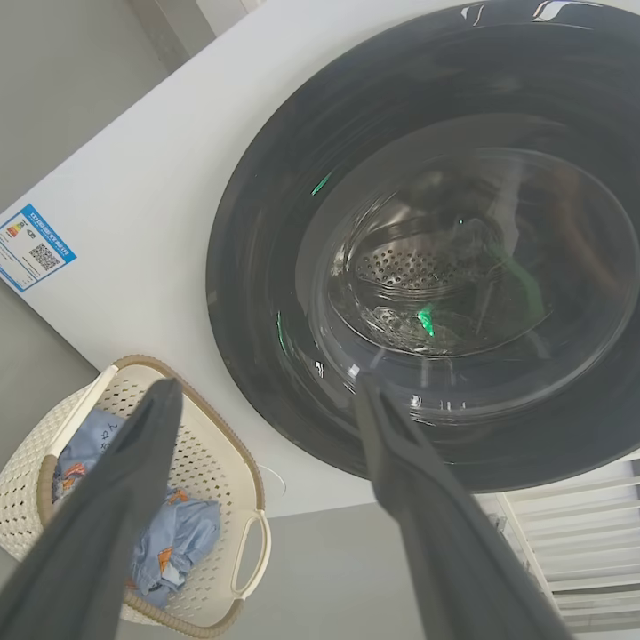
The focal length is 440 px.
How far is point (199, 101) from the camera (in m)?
0.334
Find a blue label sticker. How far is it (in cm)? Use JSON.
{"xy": [26, 250], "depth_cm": 44.5}
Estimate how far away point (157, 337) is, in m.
0.493
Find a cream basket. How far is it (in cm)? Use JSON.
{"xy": [215, 474], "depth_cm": 58.1}
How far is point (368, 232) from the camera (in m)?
0.415
